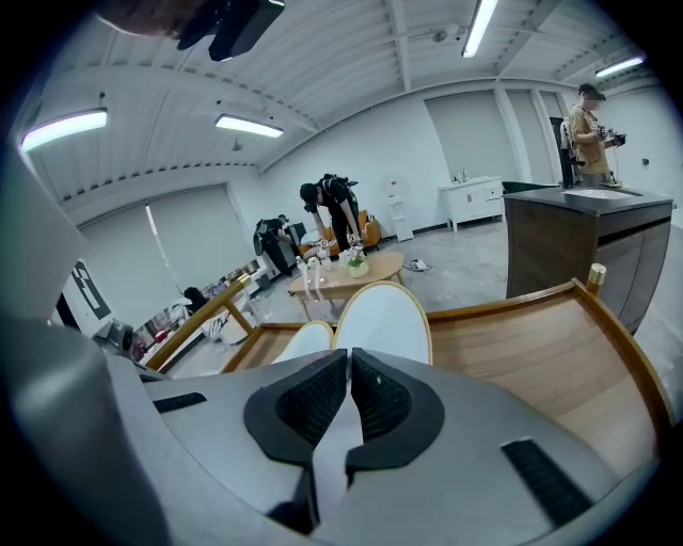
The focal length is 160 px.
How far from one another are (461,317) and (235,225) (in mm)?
4133

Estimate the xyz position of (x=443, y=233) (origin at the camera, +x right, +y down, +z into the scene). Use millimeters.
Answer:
(1649, -706, 2562)

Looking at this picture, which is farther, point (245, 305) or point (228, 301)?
point (245, 305)

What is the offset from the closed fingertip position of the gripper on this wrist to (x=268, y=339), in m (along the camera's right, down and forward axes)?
(-0.177, 0.098, 0.225)

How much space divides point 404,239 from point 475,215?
1.295 meters

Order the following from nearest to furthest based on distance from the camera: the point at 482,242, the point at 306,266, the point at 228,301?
the point at 228,301 → the point at 306,266 → the point at 482,242

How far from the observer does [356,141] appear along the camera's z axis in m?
2.592

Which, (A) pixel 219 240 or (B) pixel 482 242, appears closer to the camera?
(B) pixel 482 242

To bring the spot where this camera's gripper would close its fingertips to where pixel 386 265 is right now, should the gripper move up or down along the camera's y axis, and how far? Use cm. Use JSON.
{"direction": "up", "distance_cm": 10.7}

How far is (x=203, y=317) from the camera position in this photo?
259 mm

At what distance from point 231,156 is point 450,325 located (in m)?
4.182

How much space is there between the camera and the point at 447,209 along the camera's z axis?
2508 millimetres

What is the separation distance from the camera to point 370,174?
2824 mm

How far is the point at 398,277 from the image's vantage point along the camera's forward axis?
1.265 meters

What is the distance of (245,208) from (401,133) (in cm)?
355.3

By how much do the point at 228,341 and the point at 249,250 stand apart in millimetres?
2342

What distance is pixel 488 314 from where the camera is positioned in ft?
0.587

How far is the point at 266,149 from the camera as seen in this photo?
112.29 inches

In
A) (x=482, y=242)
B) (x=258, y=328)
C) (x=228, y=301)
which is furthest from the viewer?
(x=482, y=242)

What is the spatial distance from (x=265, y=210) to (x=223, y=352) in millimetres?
3256

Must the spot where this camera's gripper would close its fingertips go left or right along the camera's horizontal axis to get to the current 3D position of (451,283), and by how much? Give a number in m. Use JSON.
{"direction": "right", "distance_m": 0.936}

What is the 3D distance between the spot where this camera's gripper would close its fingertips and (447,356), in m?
0.147

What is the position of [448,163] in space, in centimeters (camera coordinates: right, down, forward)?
(179.8, -198.4, 232.1)

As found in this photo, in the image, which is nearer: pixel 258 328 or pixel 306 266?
pixel 258 328

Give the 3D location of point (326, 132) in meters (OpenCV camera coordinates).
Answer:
(-0.468, -2.850, 2.655)

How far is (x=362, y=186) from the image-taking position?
117.20 inches

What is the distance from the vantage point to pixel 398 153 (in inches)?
97.97
